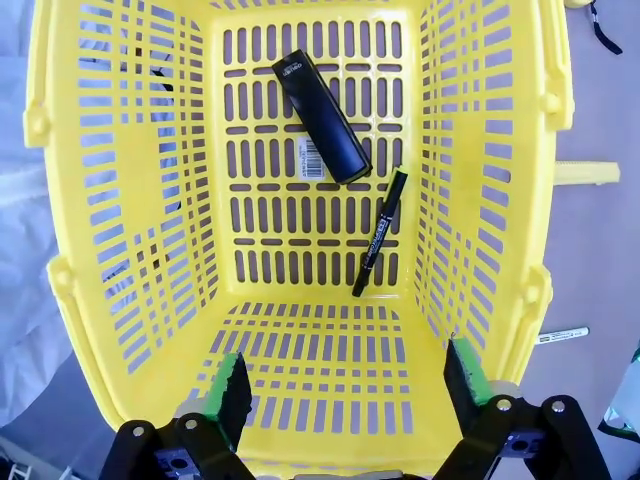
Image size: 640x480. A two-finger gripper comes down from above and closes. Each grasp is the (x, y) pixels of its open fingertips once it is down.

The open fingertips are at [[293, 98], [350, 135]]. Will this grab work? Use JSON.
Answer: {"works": false, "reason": "too_narrow"}

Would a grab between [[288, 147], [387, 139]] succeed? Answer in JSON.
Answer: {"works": true}

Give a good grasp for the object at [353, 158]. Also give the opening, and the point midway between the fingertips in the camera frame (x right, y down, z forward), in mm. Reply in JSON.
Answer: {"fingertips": [[295, 131], [350, 101]], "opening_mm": 52, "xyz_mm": [4, -104, 284]}

